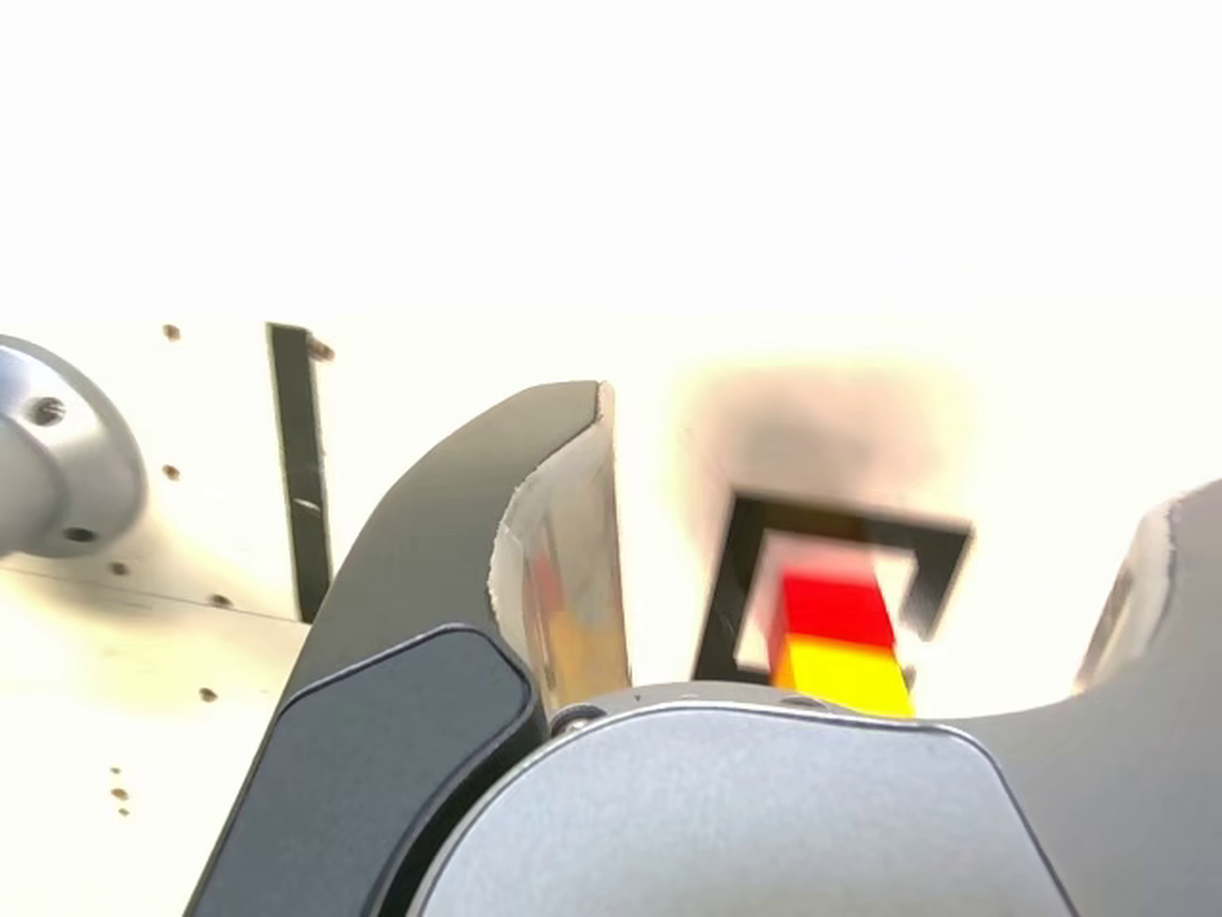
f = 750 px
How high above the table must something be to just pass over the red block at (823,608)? 3.6 centimeters
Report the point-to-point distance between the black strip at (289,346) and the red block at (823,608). 23.6 centimeters
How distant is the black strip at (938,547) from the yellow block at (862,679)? 6.9 centimeters
